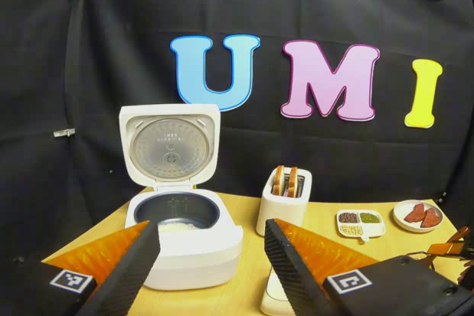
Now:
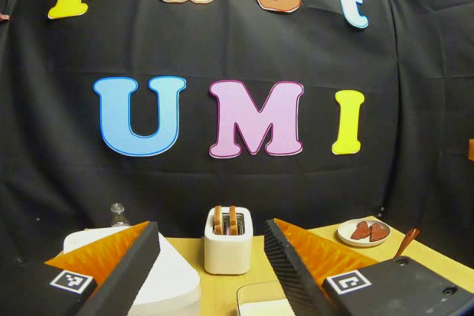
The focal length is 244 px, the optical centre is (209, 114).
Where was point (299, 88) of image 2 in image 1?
[375, 52]
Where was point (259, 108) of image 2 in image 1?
[333, 69]
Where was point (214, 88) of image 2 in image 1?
[287, 47]
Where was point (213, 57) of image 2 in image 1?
[287, 17]
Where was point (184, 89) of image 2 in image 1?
[258, 47]
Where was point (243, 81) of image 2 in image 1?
[317, 42]
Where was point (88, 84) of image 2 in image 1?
[165, 43]
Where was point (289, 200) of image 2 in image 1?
[356, 168]
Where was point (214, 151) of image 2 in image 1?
[285, 109]
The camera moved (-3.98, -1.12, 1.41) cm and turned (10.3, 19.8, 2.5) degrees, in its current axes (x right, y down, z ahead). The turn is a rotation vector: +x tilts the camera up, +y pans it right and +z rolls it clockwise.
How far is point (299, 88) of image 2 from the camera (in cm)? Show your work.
Same point in image 1: (375, 52)
Lens distortion: too large to triangulate
Depth by eye ≈ 87.4 cm
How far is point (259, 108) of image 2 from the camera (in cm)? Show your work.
Same point in image 1: (333, 69)
Lens distortion: too large to triangulate
Depth by eye ≈ 87.5 cm
